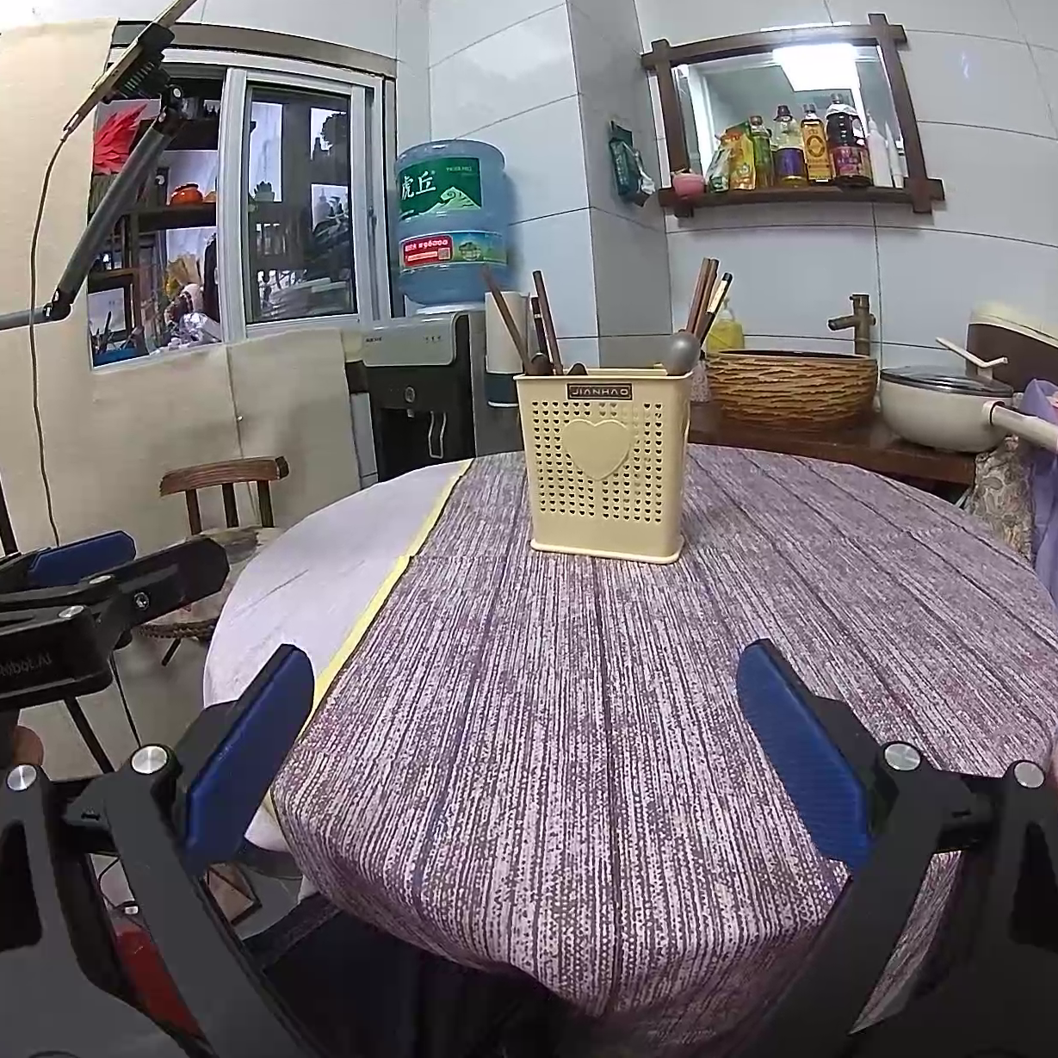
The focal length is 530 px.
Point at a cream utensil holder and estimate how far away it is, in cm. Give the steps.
Position in the image: (605, 438)
Edge pixels: (599, 555), (603, 369)
Size in the image = √((603 - 599)² + (555 - 369)²) = 186 px
True size ≈ 15.7 cm
Distance from the camera = focal length · true size / size in the image = 530 · 15.7 / 186 = 44.7 cm
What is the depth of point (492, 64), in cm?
104.5
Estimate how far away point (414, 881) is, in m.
0.16
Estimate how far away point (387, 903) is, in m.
0.17
